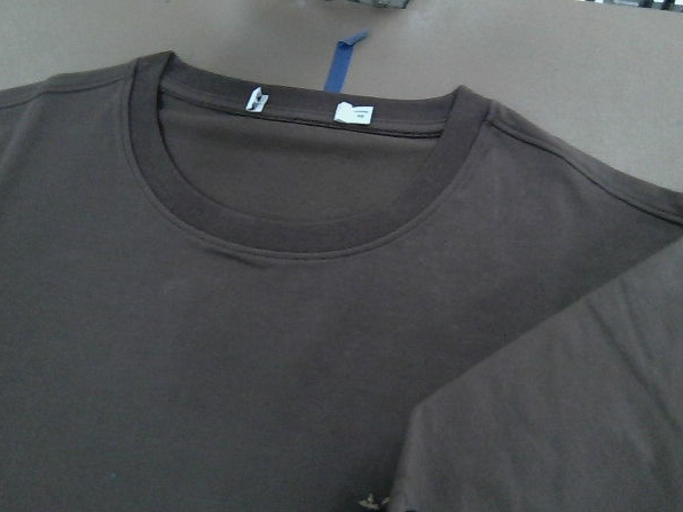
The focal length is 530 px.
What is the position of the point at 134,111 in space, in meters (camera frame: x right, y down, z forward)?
(-0.117, -0.081, 0.299)

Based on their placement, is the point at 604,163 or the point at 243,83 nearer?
the point at 604,163

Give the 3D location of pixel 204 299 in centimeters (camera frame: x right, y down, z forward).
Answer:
(-6.5, 2.1, 25.2)

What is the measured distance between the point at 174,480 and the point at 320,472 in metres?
0.06

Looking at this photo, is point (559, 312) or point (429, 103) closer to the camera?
point (559, 312)

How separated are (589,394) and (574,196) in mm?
100

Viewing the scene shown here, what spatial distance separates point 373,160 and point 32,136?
191 mm

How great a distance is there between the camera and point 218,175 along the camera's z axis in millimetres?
280

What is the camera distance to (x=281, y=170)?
0.28 meters

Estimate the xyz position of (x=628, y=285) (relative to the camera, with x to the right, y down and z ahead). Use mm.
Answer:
(126, 13, 232)

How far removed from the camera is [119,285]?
257 millimetres

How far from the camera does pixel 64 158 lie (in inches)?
11.41

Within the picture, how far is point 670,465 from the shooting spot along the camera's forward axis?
200 mm

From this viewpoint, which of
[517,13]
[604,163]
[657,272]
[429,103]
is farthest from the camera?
[517,13]

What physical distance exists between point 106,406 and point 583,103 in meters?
0.28

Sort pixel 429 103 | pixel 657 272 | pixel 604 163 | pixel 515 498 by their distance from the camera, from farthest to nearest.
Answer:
pixel 429 103
pixel 604 163
pixel 657 272
pixel 515 498

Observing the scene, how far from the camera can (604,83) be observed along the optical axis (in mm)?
287

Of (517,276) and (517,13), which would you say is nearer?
(517,276)

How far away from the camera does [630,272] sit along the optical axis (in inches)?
9.23

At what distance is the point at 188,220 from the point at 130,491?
12.7 centimetres

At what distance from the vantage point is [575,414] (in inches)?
8.27

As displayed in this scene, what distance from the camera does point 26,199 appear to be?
0.921 feet

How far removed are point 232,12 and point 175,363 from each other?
0.22 meters
